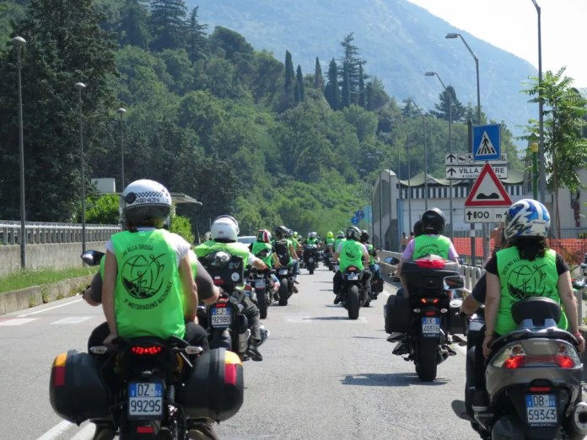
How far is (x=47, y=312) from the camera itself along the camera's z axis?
26.4 metres

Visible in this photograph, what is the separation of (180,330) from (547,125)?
128 feet

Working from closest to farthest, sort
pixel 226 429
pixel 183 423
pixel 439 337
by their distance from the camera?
pixel 183 423 → pixel 226 429 → pixel 439 337

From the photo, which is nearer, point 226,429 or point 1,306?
point 226,429

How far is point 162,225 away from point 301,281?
1404 inches

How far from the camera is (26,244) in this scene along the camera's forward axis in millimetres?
46500

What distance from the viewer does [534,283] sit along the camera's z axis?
24.1 ft

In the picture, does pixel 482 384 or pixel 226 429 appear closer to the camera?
pixel 482 384

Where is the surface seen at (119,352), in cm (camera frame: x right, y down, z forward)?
(-90, 69, 657)

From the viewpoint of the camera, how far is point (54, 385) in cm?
657

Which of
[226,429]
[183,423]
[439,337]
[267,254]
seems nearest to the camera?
[183,423]

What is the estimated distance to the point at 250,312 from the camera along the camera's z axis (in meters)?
12.4

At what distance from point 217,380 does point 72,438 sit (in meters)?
2.90

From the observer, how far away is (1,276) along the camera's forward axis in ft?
110

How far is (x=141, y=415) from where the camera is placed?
20.5 feet

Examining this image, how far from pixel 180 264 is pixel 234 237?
6.11 metres

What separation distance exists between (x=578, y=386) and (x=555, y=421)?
0.93 feet

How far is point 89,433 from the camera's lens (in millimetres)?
9375

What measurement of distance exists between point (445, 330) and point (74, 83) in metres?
64.6

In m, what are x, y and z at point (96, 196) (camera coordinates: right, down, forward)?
(-11.75, -1.38, 75.88)

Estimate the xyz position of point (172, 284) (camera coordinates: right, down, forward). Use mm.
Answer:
(-632, 337, 6641)

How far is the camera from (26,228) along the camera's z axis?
156ft

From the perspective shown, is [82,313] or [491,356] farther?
[82,313]
